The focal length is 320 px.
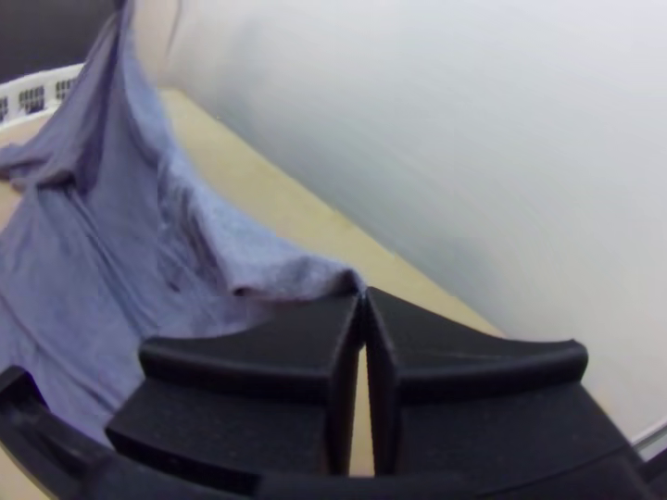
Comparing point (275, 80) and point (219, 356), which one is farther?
point (275, 80)

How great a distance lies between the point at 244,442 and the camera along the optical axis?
0.113 feet

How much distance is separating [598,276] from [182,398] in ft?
1.968

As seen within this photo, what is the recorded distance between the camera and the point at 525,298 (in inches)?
20.00

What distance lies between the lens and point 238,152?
556 mm

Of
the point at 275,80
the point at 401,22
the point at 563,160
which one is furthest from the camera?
the point at 275,80

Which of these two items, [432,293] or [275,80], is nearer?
[432,293]

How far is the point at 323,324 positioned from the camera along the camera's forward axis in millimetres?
68

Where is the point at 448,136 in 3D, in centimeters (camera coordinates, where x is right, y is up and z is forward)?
(18.9, 18.6, 47.7)

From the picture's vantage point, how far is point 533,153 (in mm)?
405

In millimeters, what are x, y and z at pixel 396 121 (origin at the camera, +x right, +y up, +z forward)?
(110, 225, 521)

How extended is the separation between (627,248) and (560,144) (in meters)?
0.218

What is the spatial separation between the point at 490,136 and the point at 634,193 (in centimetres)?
26.5

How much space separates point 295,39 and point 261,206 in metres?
0.385

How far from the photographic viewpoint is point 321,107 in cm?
59.9

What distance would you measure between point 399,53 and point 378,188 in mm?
259

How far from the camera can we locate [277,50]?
0.601 m

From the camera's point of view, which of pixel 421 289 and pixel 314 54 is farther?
pixel 314 54

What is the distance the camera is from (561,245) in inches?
17.04

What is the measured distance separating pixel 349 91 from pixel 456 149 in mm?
231

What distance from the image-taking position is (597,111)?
0.313 metres

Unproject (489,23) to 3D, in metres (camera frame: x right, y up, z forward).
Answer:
(0.232, 0.340, 0.348)

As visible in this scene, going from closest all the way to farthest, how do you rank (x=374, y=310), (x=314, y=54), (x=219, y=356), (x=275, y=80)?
(x=219, y=356) → (x=374, y=310) → (x=314, y=54) → (x=275, y=80)
